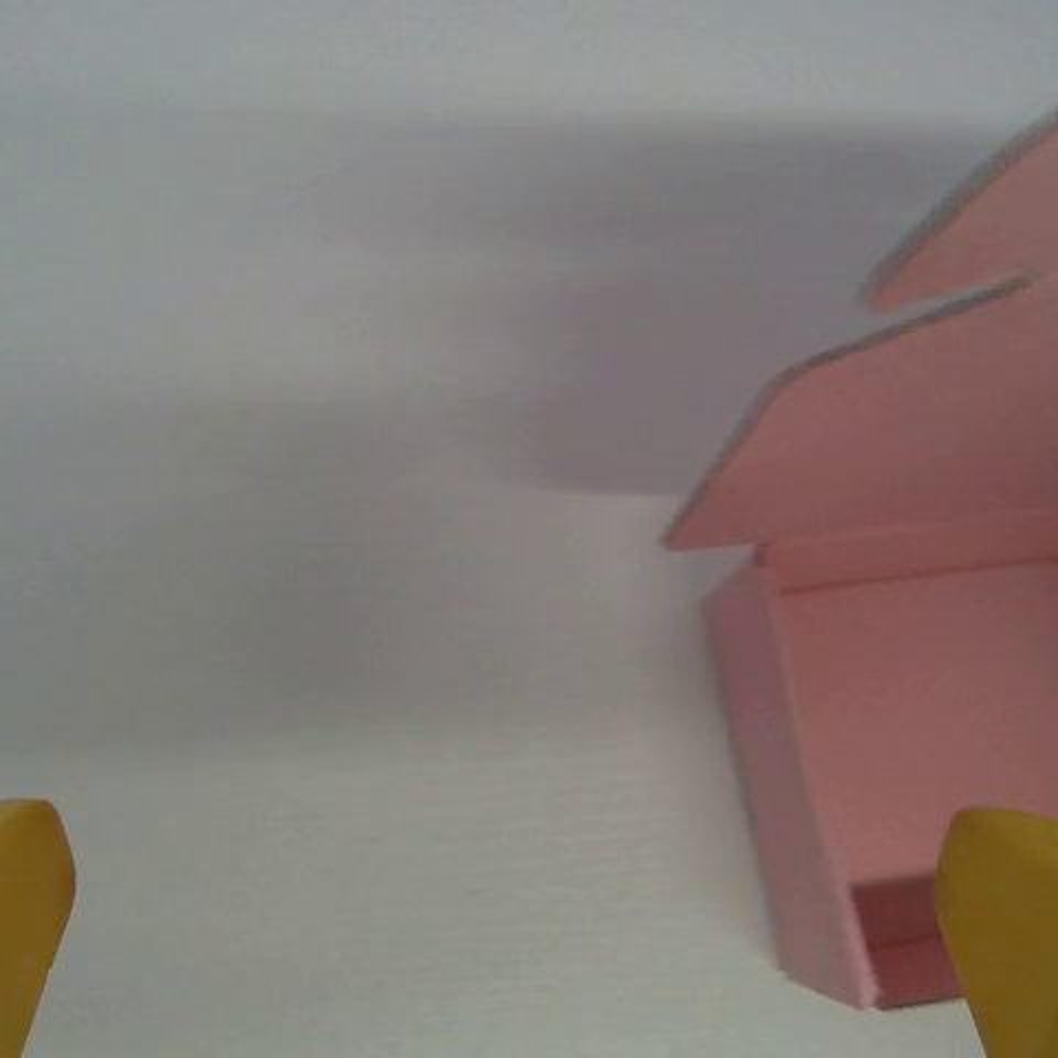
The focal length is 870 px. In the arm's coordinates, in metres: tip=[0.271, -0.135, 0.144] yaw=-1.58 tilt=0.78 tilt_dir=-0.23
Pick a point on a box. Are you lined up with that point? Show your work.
Box: pixel (975, 706)
Spot straight below the gripper: (411, 821)
Error right in the image ≈ 0.168 m
Error up in the image ≈ 0.031 m
Image right, in the arm's axes = (cos(yaw), sin(yaw)) = (cos(-1.58), sin(-1.58)) = (-0.009, -1.000)
Image up, in the arm's axes = (-sin(yaw), cos(yaw)) = (1.000, -0.009)
Move = error right × image right + error up × image up = 0.168 × (-0.009, -1.000) + 0.031 × (1.000, -0.009) = (0.029, -0.168) m
Goal = tip + move = (0.271, -0.135) + (0.029, -0.168) = (0.300, -0.303) m
Distance to move = √(0.029² + (-0.168)²) = 0.170 m
Lined up (within 0.02 m)? 0.170 ≥ 0.02, so no
